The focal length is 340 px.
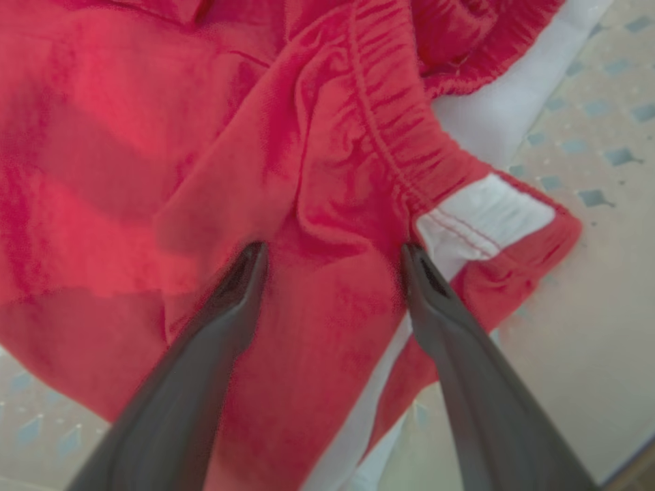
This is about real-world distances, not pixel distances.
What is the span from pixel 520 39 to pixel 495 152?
0.039 meters

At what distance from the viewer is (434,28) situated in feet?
0.351

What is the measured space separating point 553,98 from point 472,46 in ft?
0.119

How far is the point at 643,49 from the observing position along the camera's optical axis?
94 millimetres

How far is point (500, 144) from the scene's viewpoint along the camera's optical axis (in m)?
0.127

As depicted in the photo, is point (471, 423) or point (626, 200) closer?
point (471, 423)

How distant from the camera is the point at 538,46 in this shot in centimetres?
11.7

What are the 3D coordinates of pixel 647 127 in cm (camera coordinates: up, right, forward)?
(3.4, 9.1, 9.0)

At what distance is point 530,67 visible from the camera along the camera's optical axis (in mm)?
119

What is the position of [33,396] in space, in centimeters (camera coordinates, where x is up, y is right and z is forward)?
(-5.0, -9.6, 10.6)

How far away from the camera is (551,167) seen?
0.114m

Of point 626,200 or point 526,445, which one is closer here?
point 526,445

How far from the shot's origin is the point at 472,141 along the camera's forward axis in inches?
4.98

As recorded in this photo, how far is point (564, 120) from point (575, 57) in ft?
0.079

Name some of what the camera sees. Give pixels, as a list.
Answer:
- red clothing [93, 170]

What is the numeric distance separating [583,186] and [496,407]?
8.2cm

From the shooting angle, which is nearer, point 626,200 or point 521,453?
point 521,453

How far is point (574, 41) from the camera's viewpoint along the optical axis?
11.3 cm
